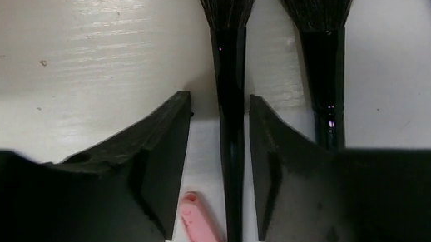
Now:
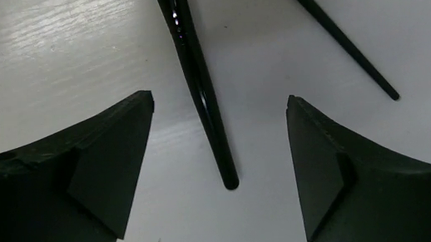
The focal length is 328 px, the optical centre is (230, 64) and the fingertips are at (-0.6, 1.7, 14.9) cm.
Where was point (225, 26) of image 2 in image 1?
[378, 108]
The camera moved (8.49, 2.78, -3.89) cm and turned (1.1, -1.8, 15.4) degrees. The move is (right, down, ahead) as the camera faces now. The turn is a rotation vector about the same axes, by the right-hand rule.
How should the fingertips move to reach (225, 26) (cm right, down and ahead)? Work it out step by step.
In image 1: (378, 108)
Lens distortion: small
With the camera's turn undone = (378, 108) rotated by (-1.1, 1.8, -15.4) degrees = (398, 72)
Parallax in x = 398 - 225 = 173 px
Pixels from centre = 398 - 230 = 168 px
Depth = (focal length * move right - pixels from centre * move ahead) / parallax = (328 * 8.49 - 168 * (-3.89)) / 173 = (2784.72 - (-653.52)) / 173 = 3438.24 / 173 = 19.9 cm
Right of the camera = (x - centre x) * depth / focal length = (225 - 230) * 19.9 / 328 = -0.3 cm
Down from the camera = (y - centre y) * depth / focal length = (26 - 64) * 19.9 / 328 = -2.3 cm
From the fingertips = (right, down, depth) - fingertips = (-0.3, -2.3, 19.9) - (-0.6, 1.7, 14.9) = (0.3, -4.0, 5.0) cm
Between the fingers? no
